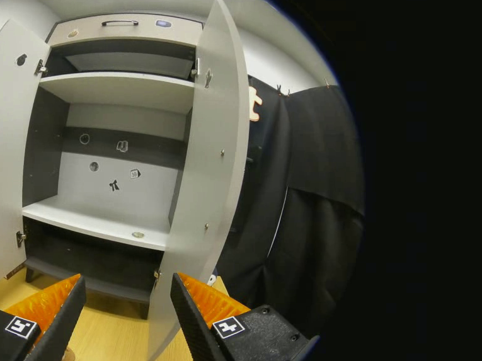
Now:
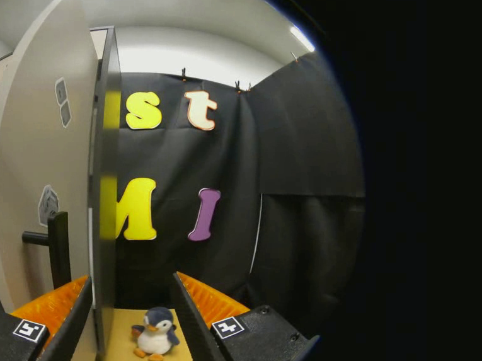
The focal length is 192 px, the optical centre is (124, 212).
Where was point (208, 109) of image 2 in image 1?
[255, 103]
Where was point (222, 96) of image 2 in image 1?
[266, 94]
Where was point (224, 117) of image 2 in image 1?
[267, 113]
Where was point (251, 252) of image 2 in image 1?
[271, 236]
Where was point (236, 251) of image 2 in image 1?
[260, 232]
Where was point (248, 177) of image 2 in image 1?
[279, 169]
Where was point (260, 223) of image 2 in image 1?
[282, 212]
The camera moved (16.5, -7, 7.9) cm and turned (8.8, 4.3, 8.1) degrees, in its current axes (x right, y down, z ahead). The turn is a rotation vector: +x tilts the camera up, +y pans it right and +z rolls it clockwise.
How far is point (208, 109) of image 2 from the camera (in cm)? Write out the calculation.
Match in image 1: (255, 103)
Lens distortion: too large to triangulate
Estimated depth ≈ 78.0 cm
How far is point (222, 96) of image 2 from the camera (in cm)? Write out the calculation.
Match in image 1: (266, 94)
Lens distortion: too large to triangulate
Estimated depth ≈ 75.1 cm
